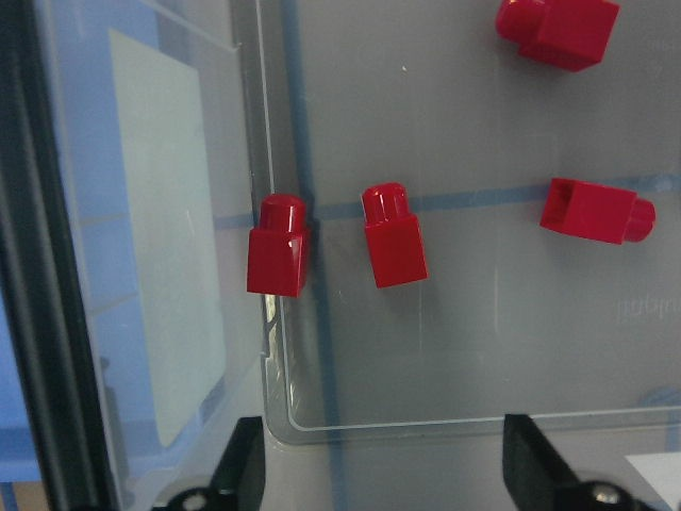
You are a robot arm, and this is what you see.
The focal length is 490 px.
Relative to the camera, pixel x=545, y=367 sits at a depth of 13.1 inches.
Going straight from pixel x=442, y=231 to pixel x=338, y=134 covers 3.5 inches.
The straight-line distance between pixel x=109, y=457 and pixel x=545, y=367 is 10.9 inches.
